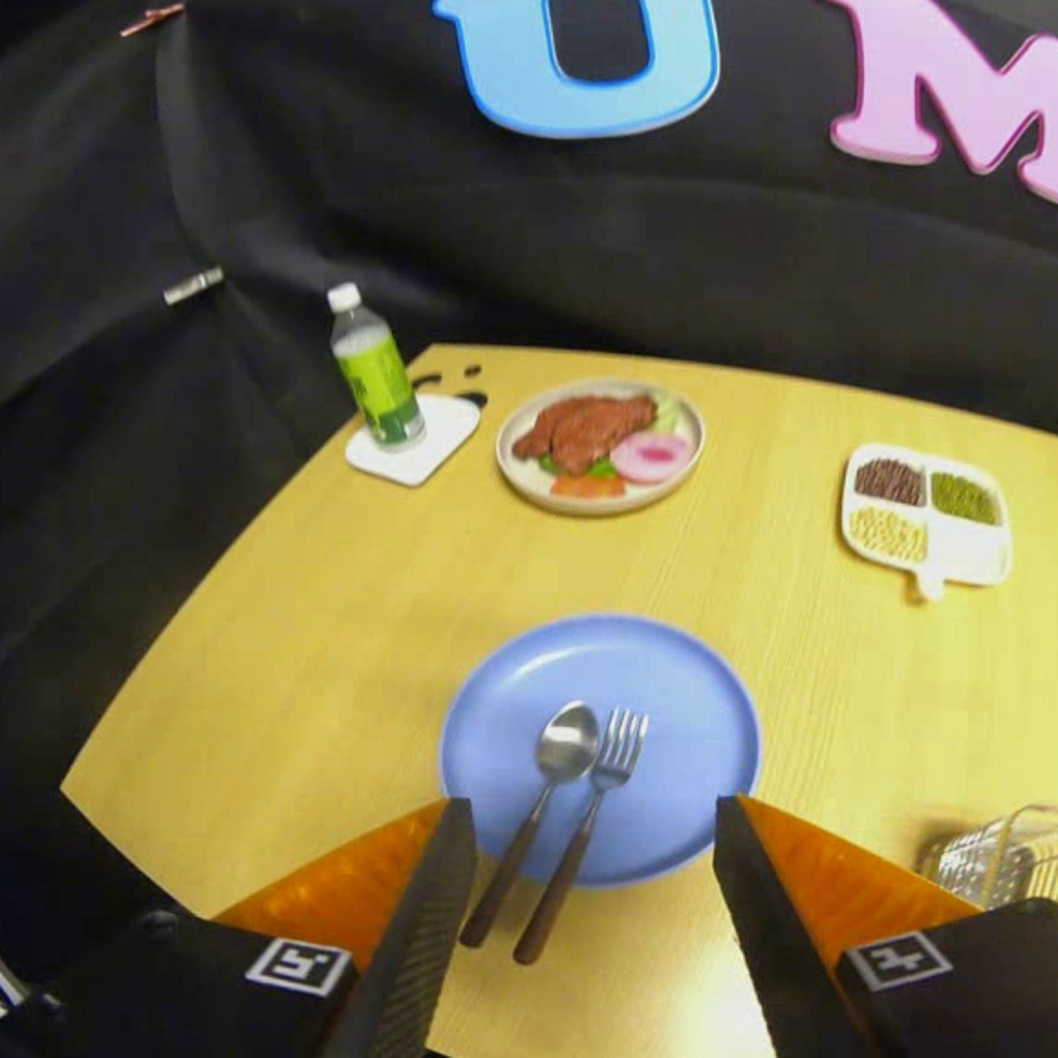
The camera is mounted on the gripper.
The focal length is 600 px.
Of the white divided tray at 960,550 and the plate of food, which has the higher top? The plate of food.
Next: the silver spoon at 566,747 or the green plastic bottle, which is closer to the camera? The silver spoon.
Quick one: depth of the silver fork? 381 mm.
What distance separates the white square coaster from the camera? 659 mm.
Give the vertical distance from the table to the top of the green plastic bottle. 225 mm.
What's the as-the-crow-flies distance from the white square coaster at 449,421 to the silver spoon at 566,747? 462 mm.
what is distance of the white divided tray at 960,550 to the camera 455 mm.
